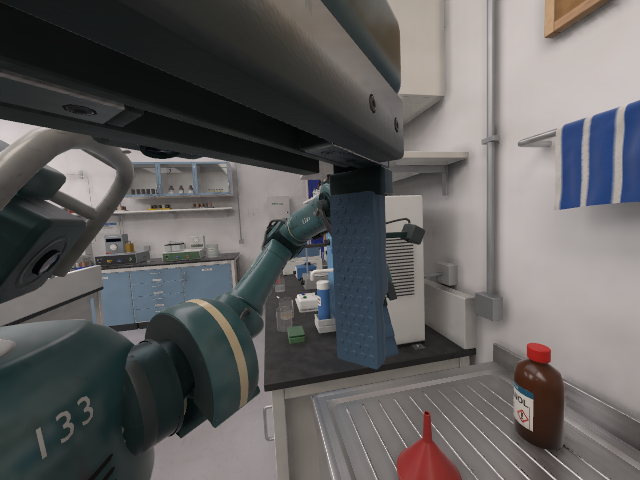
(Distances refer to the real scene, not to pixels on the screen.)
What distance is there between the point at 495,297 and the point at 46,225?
0.989 metres

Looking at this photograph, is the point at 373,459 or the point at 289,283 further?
the point at 289,283

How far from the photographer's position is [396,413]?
25.65 inches

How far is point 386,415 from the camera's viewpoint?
2.114ft

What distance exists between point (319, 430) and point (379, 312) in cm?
64.7

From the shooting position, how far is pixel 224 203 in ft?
14.126

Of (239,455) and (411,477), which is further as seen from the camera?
(239,455)

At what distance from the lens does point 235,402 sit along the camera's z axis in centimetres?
31.4

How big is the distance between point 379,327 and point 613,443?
0.814m

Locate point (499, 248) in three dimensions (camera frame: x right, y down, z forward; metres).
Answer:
(0.563, 0.027, 0.810)

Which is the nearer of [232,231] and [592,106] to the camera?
[592,106]

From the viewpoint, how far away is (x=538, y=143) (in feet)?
2.086

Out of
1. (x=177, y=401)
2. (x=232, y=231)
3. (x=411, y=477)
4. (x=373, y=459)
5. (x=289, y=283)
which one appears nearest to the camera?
(x=177, y=401)

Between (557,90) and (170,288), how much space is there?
13.372ft

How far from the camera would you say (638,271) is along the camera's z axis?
50.8 centimetres

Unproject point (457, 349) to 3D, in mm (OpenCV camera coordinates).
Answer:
(494, 393, 928)

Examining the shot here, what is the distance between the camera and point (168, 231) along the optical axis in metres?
4.165

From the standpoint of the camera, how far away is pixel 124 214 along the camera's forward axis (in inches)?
158.41

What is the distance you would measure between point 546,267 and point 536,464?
1.440ft

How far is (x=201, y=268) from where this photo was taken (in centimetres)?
362.2

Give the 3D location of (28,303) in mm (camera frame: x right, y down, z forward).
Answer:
(-1760, 383, 1559)

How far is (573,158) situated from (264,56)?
71.7 cm

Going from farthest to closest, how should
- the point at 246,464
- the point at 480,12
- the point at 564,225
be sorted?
the point at 246,464
the point at 480,12
the point at 564,225
